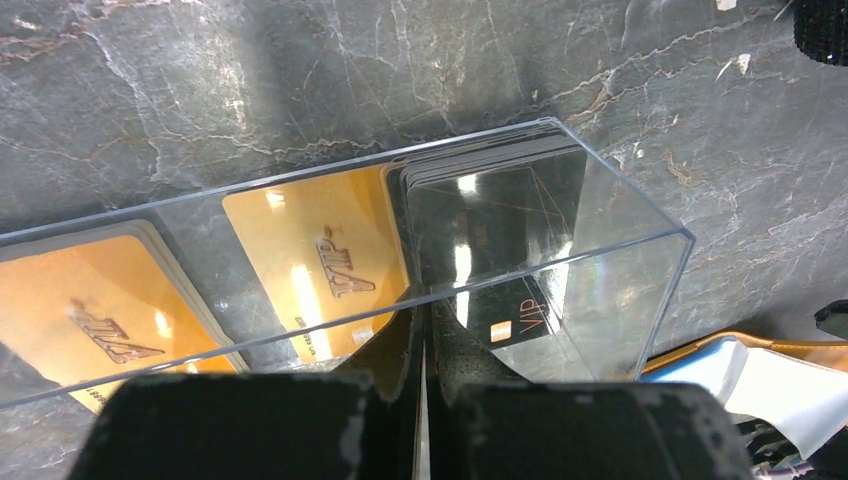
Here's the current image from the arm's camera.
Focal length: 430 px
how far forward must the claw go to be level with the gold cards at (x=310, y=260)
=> 7 millimeters
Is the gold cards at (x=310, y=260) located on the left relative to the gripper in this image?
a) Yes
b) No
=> a) Yes
